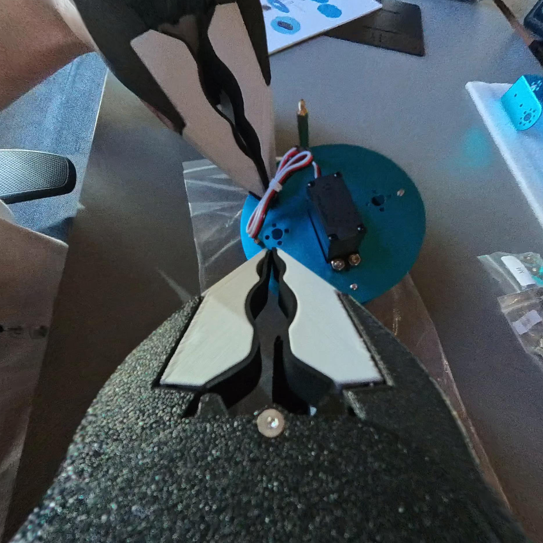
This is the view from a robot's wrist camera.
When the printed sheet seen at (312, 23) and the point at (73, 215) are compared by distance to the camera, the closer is the point at (73, 215).
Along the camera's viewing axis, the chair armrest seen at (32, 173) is 0.341 m out.
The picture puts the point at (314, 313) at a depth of 0.086 m.
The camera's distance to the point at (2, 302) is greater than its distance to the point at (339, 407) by 0.100 m.
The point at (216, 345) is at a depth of 0.074 m.
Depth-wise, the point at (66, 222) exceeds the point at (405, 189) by 0.222 m.
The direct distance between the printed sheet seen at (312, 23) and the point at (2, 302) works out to 0.459 m.
